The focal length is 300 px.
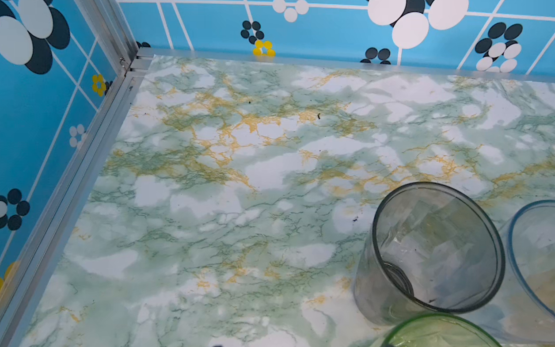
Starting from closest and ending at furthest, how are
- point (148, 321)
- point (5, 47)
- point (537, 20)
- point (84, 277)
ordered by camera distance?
point (148, 321) < point (84, 277) < point (5, 47) < point (537, 20)

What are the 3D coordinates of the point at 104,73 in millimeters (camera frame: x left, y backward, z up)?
(283, -520, 153)

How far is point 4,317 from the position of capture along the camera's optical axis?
32.9 centimetres

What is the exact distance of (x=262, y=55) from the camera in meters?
0.530

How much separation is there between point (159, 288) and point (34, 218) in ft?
0.700

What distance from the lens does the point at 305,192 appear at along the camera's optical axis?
37.1 centimetres

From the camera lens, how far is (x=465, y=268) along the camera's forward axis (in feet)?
0.706

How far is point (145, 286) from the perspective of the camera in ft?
1.051

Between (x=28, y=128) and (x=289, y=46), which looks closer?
(x=28, y=128)

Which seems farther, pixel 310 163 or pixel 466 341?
pixel 310 163

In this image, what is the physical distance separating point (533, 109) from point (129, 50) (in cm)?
66.0

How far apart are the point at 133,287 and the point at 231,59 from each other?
356 mm

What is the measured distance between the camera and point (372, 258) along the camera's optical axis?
0.189 metres

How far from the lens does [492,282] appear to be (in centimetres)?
17.3

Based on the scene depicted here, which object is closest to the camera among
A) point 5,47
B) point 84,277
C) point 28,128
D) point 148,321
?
point 148,321

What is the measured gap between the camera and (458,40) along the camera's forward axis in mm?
477

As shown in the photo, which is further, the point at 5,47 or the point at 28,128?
the point at 28,128

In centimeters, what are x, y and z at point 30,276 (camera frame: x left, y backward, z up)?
(27.7, -34.8, -11.0)

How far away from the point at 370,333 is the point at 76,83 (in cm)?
50.7

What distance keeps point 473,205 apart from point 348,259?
0.154 metres

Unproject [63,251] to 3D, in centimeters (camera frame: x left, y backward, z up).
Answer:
(23.8, -34.5, -8.2)

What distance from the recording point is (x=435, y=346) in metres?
0.168

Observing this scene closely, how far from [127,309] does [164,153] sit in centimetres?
18.7
